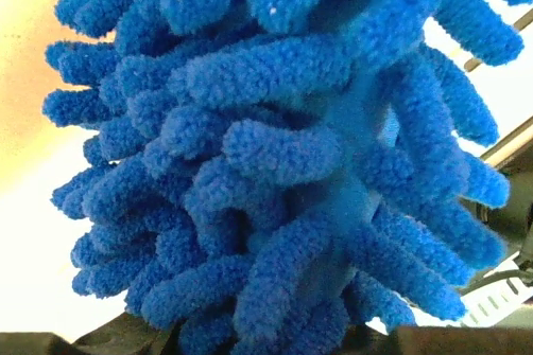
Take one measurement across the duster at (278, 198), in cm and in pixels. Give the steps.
Physical size ≈ 11.1 cm
Endpoints: (52, 198), (506, 198)
Size in pixels = 506 − 52 = 454 px
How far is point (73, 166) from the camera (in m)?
0.352
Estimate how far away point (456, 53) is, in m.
0.330
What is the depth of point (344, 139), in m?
0.076
